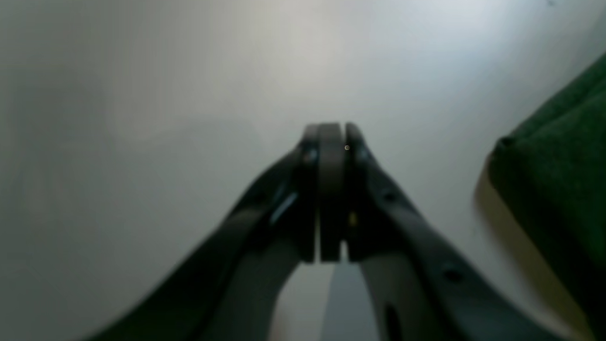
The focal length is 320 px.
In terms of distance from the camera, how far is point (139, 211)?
0.581ft

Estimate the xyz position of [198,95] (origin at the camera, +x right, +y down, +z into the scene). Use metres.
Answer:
(-0.058, -0.042, 0.187)

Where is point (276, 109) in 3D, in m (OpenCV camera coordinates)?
(-0.014, -0.033, 0.179)

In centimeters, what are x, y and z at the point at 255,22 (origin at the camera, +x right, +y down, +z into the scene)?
(-2.7, -8.7, 19.2)

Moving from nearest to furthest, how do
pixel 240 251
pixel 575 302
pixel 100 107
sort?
pixel 240 251
pixel 575 302
pixel 100 107

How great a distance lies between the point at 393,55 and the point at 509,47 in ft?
0.211

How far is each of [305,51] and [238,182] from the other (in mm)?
83

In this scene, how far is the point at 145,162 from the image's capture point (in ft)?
0.600

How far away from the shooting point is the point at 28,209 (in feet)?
0.612

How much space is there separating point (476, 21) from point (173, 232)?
203 mm

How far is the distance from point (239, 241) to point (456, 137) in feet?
0.447

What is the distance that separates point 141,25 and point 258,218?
18.3cm

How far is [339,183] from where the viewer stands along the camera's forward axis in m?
0.096

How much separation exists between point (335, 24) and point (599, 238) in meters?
0.172

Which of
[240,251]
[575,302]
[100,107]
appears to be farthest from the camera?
[100,107]

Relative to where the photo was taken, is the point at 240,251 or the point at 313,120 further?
the point at 313,120

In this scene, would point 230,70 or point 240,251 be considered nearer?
point 240,251

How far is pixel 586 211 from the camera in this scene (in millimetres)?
135

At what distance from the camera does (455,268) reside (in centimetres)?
5.9

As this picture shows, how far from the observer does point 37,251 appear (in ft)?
0.592

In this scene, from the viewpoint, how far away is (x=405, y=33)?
0.178 m

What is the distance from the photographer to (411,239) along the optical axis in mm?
66

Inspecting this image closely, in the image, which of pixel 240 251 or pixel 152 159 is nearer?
pixel 240 251
